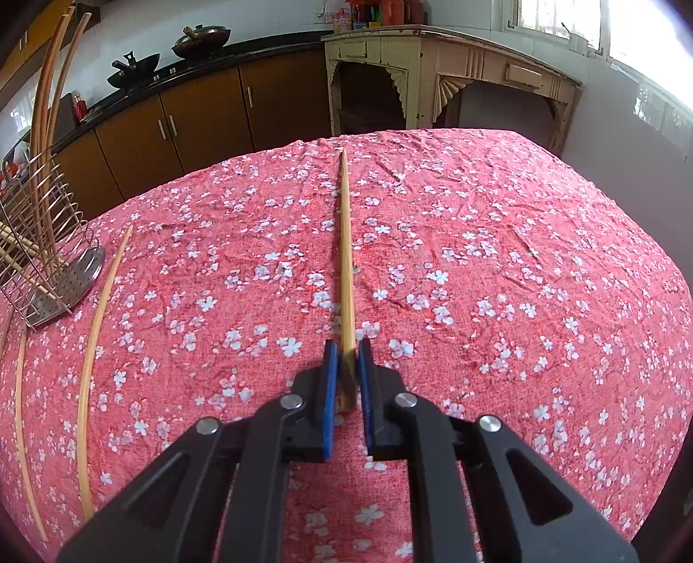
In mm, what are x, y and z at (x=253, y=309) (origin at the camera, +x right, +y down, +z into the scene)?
(-51, 16, 144)

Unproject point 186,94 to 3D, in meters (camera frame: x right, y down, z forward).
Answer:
(-0.685, -0.803, 0.810)

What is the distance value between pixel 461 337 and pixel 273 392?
96 millimetres

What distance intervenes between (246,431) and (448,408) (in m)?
0.085

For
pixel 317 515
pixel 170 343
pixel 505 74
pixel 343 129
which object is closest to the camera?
pixel 317 515

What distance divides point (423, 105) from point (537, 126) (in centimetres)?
80.5

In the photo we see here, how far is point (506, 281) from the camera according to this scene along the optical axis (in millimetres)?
153

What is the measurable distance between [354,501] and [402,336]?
82 mm

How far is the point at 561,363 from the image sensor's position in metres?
0.112

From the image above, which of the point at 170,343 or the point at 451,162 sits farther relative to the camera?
the point at 451,162

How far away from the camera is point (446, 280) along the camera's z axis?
0.507 feet

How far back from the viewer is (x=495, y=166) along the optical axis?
0.265 m

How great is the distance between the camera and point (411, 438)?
64mm

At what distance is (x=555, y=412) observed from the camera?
0.096 meters

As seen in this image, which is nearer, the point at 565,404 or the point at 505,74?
the point at 565,404

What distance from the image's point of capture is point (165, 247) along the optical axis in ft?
0.603

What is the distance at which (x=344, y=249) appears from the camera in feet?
0.551
